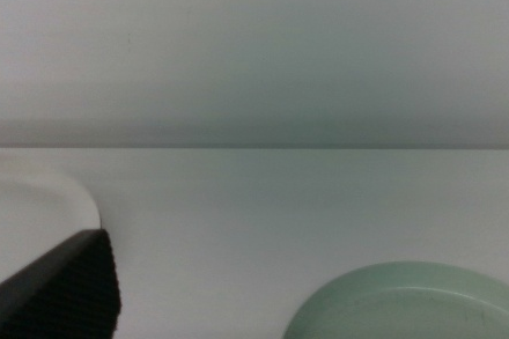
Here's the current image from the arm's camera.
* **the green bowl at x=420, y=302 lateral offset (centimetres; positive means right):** 8
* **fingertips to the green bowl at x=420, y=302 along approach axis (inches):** 9
